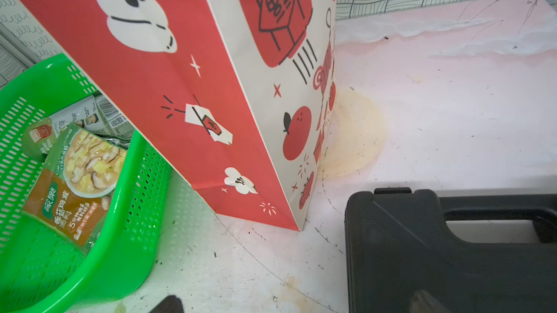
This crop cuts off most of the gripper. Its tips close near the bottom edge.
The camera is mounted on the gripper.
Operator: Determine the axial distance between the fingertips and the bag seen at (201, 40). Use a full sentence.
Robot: The approach-axis offset between the TCP and the bag seen at (201, 40) is 6.2 cm.
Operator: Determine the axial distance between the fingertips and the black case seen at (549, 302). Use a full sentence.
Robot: The approach-axis offset between the TCP and the black case seen at (549, 302) is 3.0 cm.
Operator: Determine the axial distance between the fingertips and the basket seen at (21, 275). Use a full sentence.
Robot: The approach-axis offset between the TCP and the basket seen at (21, 275) is 13.6 cm.
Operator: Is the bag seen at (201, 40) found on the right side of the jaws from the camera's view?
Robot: nope
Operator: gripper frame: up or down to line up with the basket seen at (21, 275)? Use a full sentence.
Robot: In the gripper frame, pointing straight at the basket seen at (21, 275) requires the gripper to move down.
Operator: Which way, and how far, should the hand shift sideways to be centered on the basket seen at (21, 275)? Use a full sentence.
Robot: The TCP must translate sideways to align with the basket seen at (21, 275), by 32.1 cm left.
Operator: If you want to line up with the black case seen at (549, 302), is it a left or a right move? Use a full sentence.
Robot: Horizontally, the black case seen at (549, 302) is offset from the gripper to the right.
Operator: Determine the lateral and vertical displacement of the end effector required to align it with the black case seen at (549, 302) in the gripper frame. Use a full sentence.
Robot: The in-plane displacement from the gripper axis to the black case seen at (549, 302) amounts to 14.6 cm right and 3.8 cm down.
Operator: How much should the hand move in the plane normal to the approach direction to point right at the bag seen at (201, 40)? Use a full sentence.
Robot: The sideways and vertical offset from the gripper's axis to the bag seen at (201, 40) is 4.4 cm left and 8.7 cm up.
